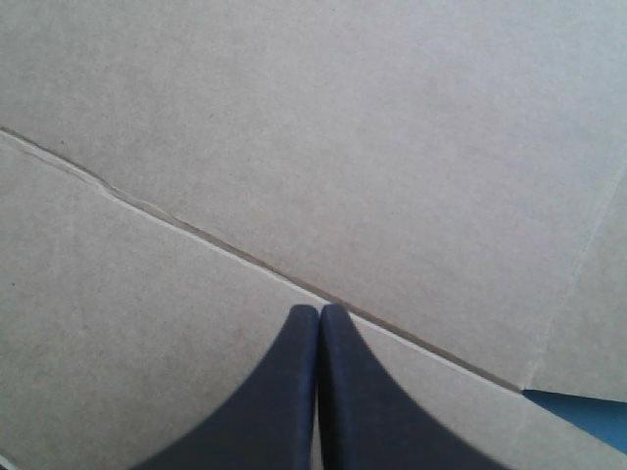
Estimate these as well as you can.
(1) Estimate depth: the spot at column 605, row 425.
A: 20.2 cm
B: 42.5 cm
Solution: A
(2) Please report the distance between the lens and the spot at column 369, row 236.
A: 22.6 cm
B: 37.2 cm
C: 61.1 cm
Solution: A
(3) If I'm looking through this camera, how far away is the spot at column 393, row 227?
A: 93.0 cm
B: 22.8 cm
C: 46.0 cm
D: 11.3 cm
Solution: B
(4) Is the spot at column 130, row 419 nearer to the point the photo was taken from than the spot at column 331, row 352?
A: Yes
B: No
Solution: B
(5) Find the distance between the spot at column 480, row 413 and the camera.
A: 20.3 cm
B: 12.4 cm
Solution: A
